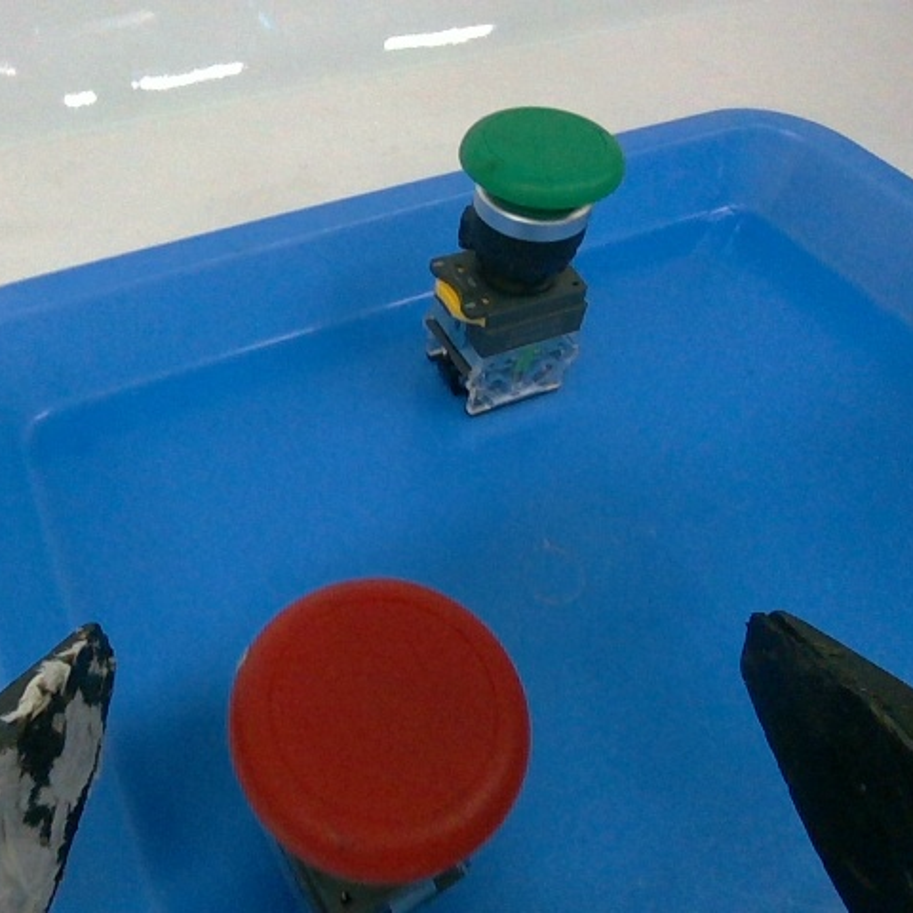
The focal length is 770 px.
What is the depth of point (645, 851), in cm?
15.5
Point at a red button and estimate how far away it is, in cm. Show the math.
Position in the image: (381, 725)
Edge pixels: (299, 601), (465, 868)
Span in the image = √((465 − 299)² + (868 − 601)²) = 314 px
True span ≈ 3.8 cm
Depth = focal length × true span ÷ span in the image = 770 × 3.8 ÷ 314 = 9.3 cm
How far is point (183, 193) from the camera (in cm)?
29.9
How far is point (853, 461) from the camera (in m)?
0.225
